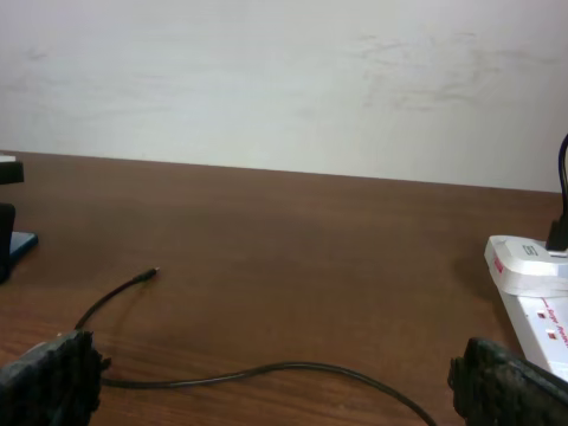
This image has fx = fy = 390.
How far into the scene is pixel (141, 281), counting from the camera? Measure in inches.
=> 15.4
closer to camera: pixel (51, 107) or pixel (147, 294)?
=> pixel (147, 294)
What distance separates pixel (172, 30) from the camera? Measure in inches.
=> 22.0
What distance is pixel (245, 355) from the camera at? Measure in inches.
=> 12.1
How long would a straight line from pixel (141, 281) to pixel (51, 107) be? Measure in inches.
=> 17.8
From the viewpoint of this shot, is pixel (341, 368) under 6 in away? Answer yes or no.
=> no
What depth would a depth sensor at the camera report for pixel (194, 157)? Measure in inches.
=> 25.7
